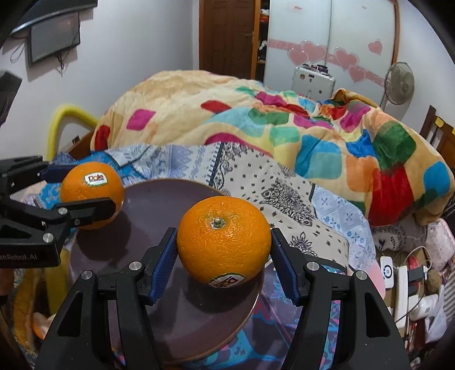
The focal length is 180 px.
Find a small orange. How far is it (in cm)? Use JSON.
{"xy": [223, 234], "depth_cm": 9.3}
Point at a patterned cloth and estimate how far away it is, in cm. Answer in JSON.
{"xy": [343, 144], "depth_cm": 39.5}
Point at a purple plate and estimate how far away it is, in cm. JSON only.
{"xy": [192, 328], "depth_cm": 10.4}
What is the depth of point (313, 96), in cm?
118.9
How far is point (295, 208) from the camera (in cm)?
22.5
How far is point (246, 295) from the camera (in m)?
0.119
